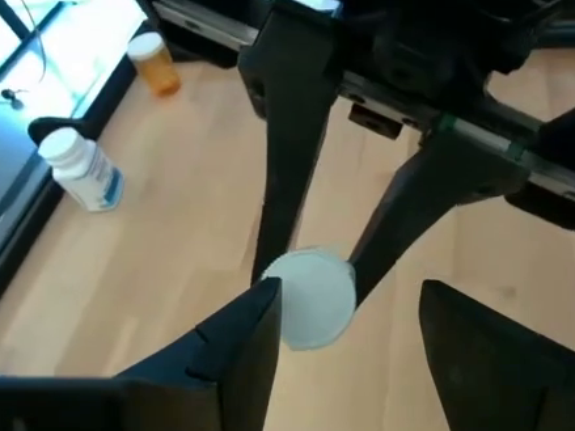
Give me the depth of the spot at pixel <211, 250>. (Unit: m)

0.414 m

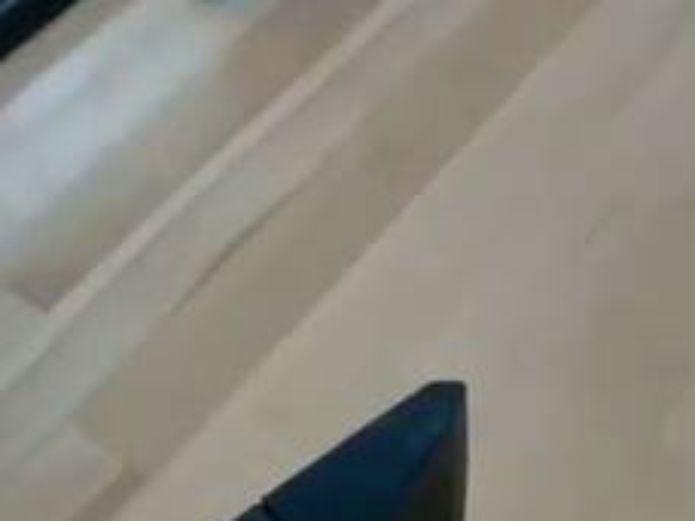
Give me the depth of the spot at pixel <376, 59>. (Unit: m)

0.474 m

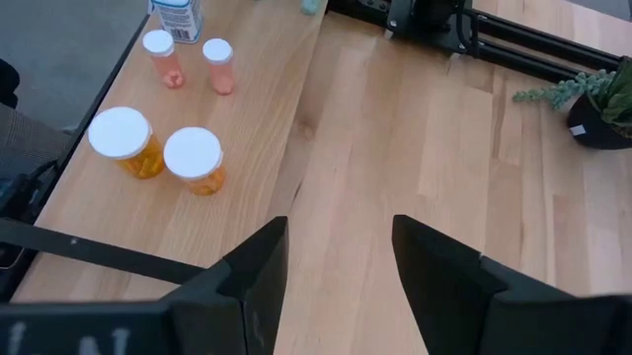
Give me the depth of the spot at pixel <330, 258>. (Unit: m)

0.359 m

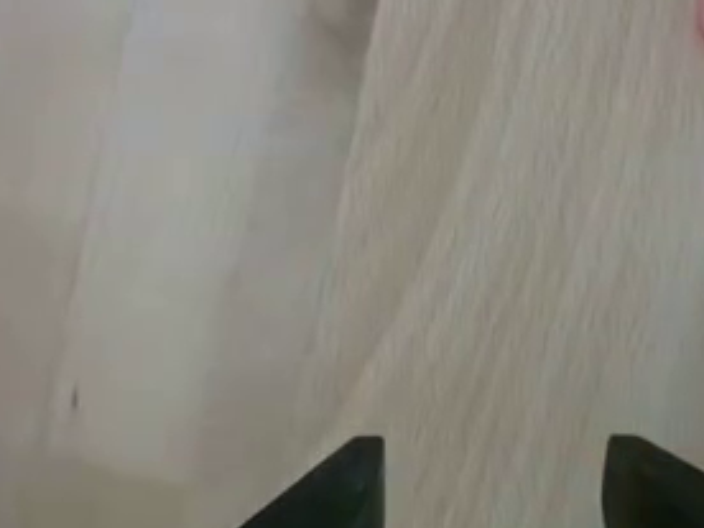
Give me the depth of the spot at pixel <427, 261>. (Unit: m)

0.194 m

